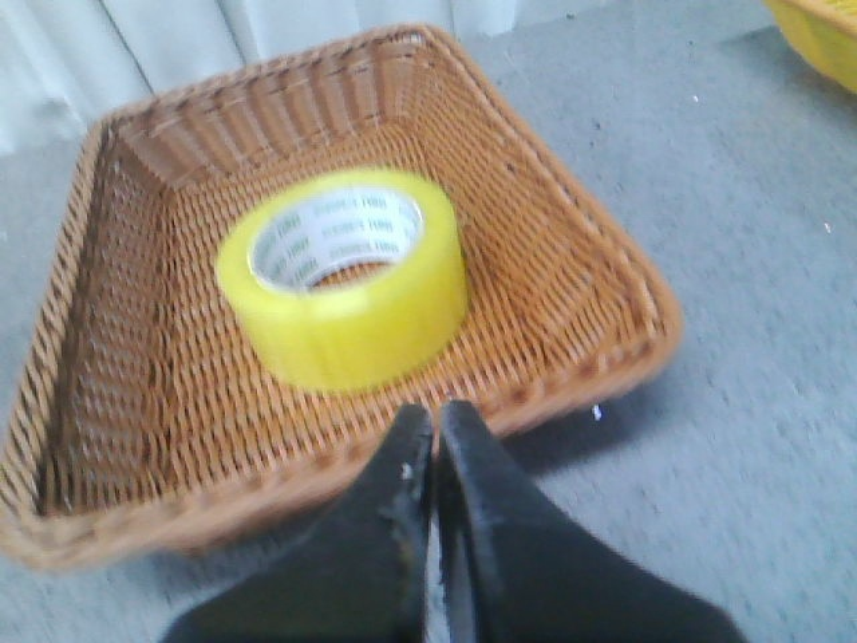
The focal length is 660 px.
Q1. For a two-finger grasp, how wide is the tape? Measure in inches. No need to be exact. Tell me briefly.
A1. The width of the tape is 4 inches.

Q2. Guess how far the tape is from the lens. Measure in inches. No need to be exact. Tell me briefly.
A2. The depth of the tape is 10 inches.

